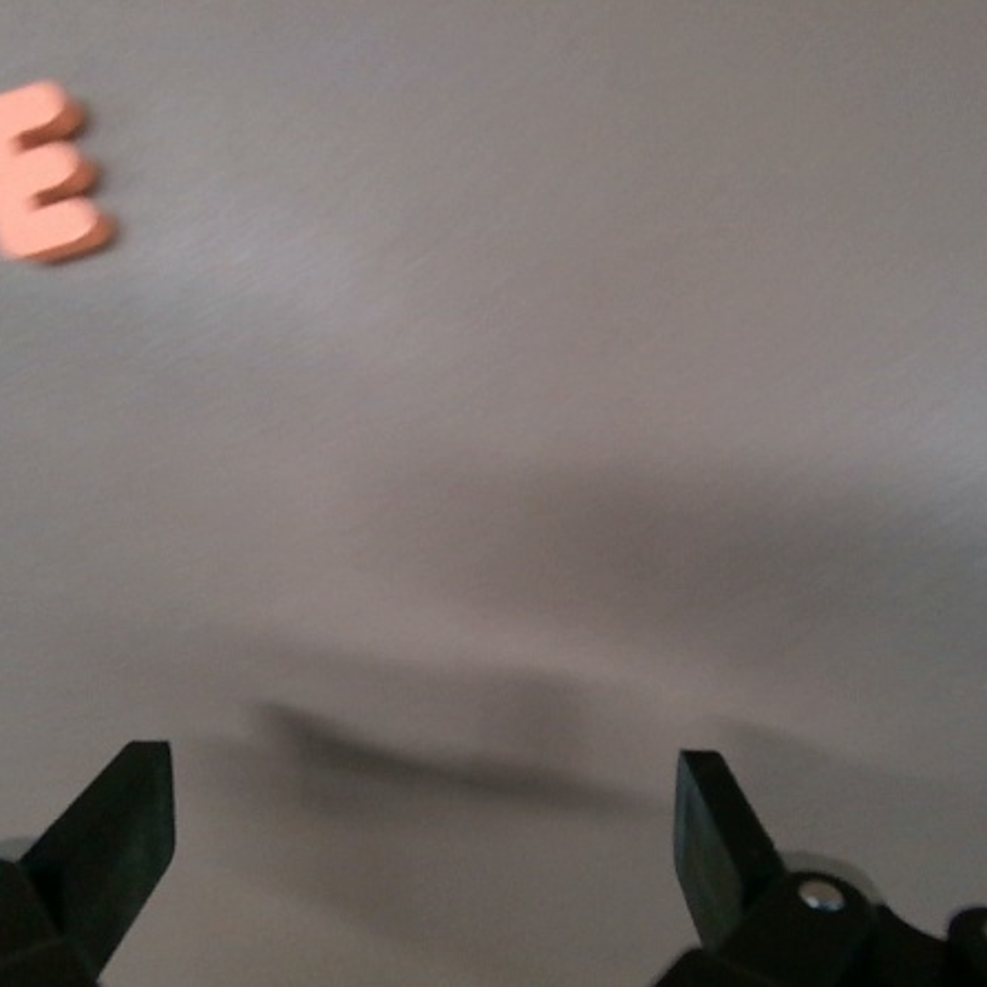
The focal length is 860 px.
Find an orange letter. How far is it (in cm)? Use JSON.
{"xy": [27, 175], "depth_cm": 17.2}
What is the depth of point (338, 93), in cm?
17.4
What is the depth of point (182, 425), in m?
0.180
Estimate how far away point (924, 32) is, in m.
0.168
